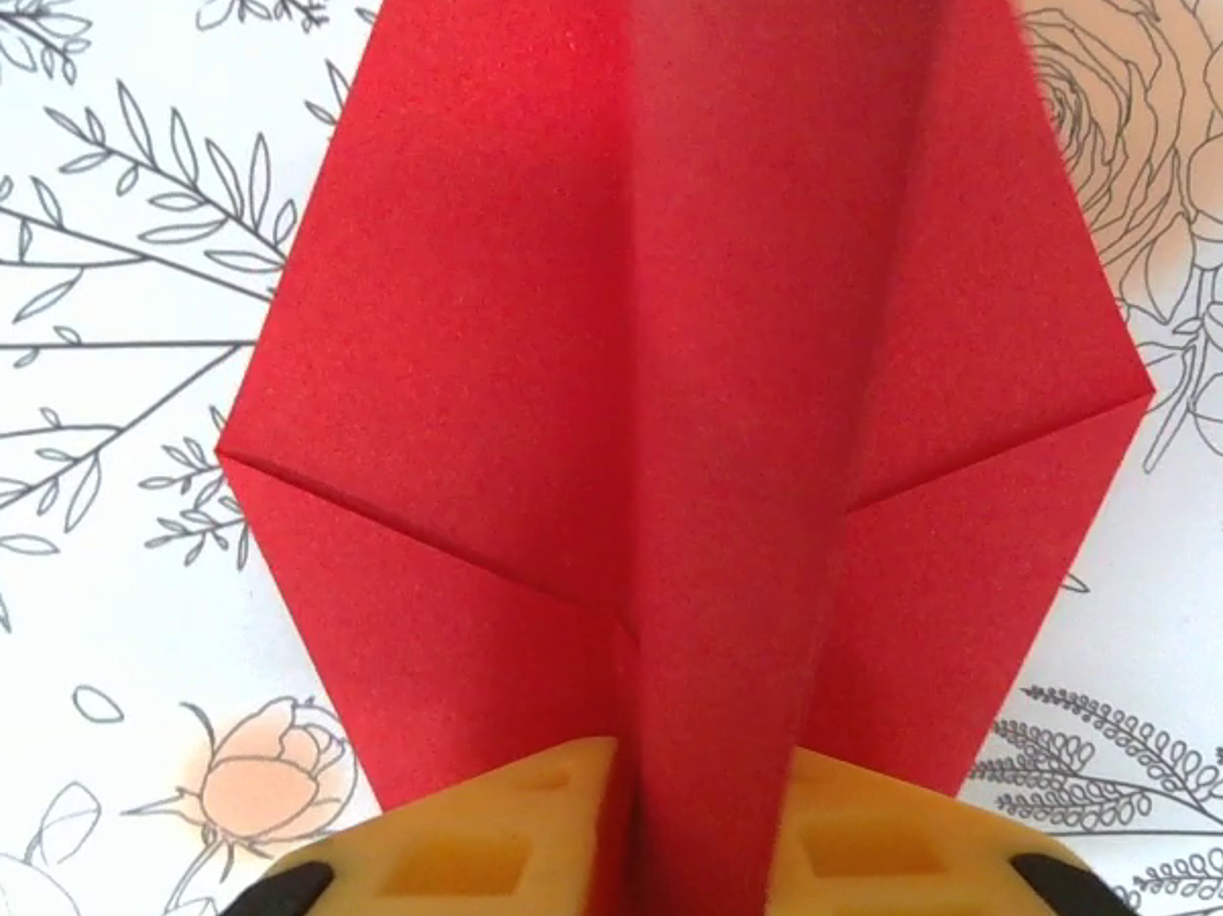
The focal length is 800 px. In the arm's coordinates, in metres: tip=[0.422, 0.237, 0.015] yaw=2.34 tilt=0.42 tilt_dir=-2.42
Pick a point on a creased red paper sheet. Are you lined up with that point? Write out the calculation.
Creased red paper sheet: pixel (517, 395)
Spot straight below the gripper: (667, 770)
Gap right in the picture ~ -0.016 m
Gap up in the picture ~ 0.044 m
Picture right, in the arm's axes = (cos(yaw), sin(yaw)) = (cos(2.34), sin(2.34)) = (-0.696, 0.718)
Picture up, in the arm's axes = (-sin(yaw), cos(yaw)) = (-0.718, -0.696)
Move = gap right * picture right + gap up * picture up = -0.016 * (-0.696, 0.718) + 0.044 * (-0.718, -0.696) = (-0.020, -0.042) m
Target = tip + move = (0.422, 0.237) + (-0.020, -0.042) = (0.402, 0.195) m
Distance to move = sqrt((-0.020)**2 + (-0.042)**2) = 0.047 m
Lined up (within 0.02 m)? 0.047 >= 0.02, so no
